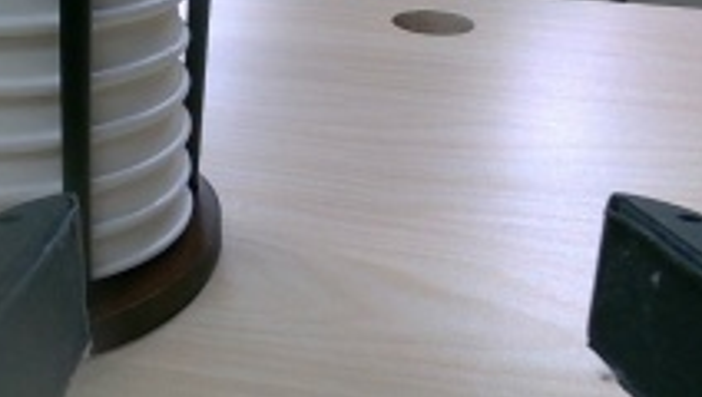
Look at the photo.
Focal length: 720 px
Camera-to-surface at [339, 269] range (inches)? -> 8.8 in
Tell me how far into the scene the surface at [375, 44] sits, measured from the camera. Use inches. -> 15.9 in
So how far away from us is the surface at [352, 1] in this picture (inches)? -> 18.8 in
